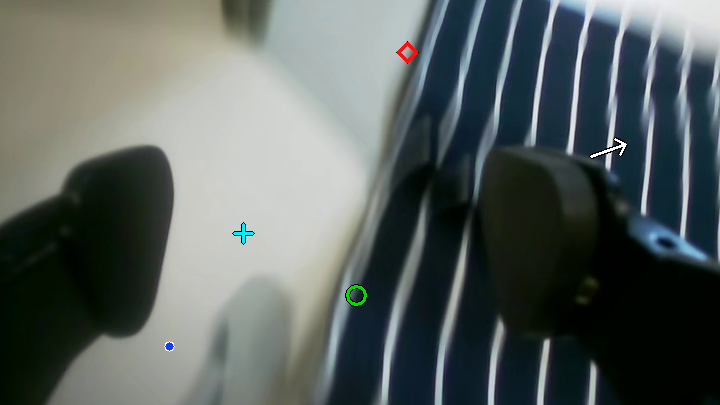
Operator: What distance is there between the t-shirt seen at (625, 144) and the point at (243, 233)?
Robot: 22.8 cm
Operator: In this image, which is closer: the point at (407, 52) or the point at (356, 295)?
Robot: the point at (356, 295)
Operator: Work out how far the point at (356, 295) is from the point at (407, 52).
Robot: 15.2 cm
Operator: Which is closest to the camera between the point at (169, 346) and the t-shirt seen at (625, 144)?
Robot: the point at (169, 346)
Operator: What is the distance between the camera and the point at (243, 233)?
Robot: 20.8 cm
